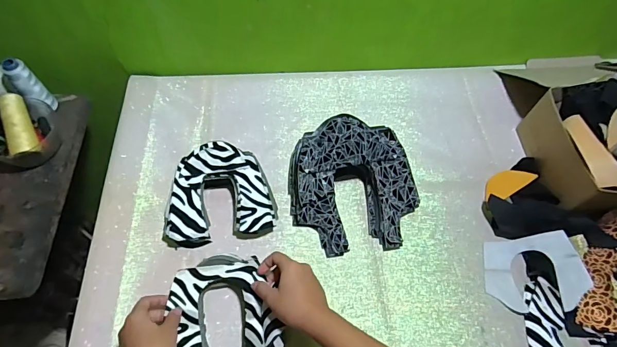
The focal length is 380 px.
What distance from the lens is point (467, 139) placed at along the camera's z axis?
0.710m

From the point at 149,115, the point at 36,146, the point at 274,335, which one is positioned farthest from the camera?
the point at 149,115

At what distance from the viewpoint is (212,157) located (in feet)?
1.958

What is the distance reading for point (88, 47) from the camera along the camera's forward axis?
2.284ft

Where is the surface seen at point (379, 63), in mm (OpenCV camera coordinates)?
(145, -226, 771)

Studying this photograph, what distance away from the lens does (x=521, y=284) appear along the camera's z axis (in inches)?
22.56

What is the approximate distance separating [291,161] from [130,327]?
350 millimetres

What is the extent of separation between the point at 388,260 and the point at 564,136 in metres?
0.333

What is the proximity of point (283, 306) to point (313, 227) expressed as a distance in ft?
0.558

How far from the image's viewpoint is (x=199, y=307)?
1.697 ft

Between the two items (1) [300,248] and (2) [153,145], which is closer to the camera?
(1) [300,248]

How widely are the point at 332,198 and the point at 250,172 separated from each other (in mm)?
137

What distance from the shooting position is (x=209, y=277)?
0.533 metres

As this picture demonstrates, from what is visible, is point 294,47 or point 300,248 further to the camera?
point 294,47

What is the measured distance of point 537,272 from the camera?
57.5 cm

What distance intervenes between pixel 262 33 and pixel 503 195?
0.511 meters

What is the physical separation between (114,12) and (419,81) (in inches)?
22.79

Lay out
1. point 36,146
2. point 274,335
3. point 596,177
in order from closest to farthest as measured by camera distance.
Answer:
point 274,335 < point 596,177 < point 36,146

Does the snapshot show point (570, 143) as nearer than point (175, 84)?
Yes

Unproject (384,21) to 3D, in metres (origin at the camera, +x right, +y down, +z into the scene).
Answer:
(0.141, -0.282, 0.700)

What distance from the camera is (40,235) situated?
597 millimetres

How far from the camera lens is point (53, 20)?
63.9 cm

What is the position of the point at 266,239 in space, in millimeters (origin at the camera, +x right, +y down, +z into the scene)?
(-68, 105, 602)
